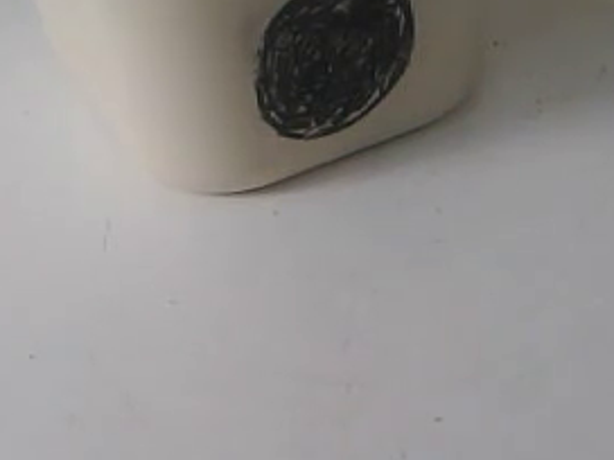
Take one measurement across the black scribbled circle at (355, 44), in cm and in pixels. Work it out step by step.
Actual span ≈ 6.8 cm
Opposite edges: (257, 96), (411, 15)
Span in pixels = √((411 − 257)² + (96 − 15)²) = 174 px
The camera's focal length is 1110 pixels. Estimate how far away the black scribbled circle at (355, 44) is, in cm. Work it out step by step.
Depth = focal length × actual span / span in pixels = 1110 × 6.8 / 174 = 43.4 cm
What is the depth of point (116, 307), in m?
0.424
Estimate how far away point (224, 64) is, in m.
0.417
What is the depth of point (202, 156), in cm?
45.0
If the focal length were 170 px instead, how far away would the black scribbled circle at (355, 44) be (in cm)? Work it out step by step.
Depth = focal length × actual span / span in pixels = 170 × 6.8 / 174 = 6.6 cm
